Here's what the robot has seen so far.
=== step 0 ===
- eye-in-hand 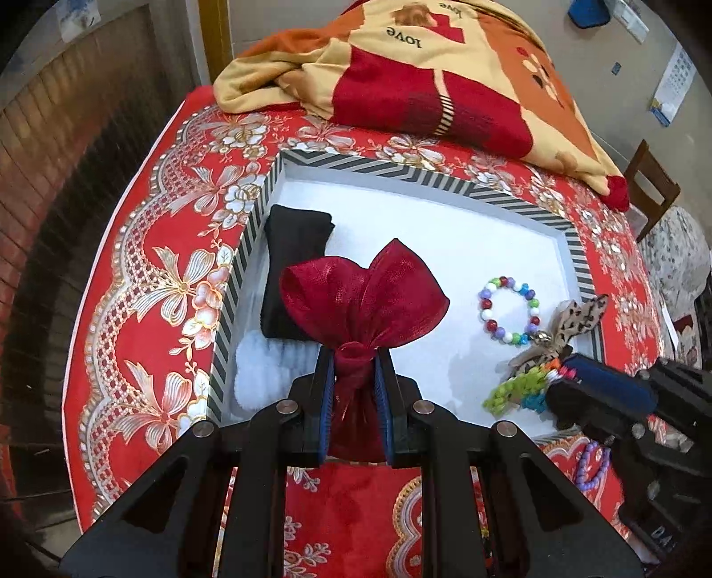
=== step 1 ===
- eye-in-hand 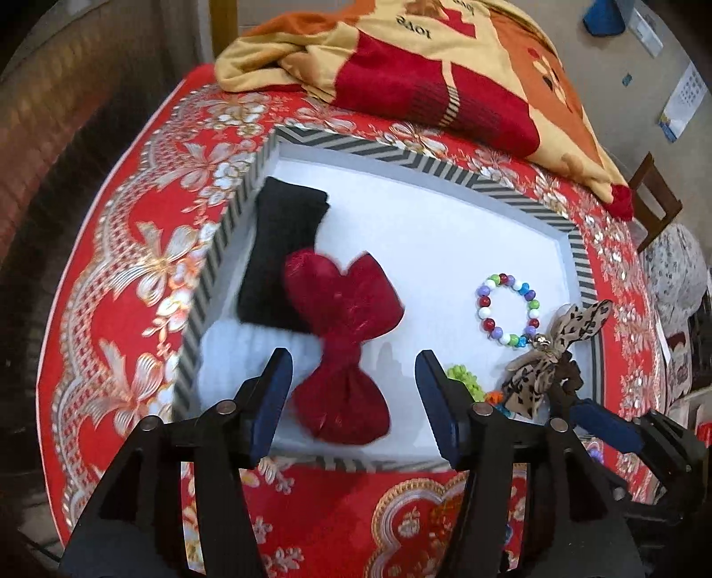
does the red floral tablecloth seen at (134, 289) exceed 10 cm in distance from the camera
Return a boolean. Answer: true
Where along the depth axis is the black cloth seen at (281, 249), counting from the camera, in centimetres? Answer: about 14.1 cm
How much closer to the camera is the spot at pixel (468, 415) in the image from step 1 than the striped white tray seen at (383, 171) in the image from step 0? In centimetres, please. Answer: 15.3 cm
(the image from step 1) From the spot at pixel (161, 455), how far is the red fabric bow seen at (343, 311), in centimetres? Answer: about 10.1 cm
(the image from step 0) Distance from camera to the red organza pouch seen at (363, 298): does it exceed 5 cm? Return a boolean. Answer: true
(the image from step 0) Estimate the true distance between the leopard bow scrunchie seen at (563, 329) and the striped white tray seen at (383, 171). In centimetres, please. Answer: about 22.2 cm
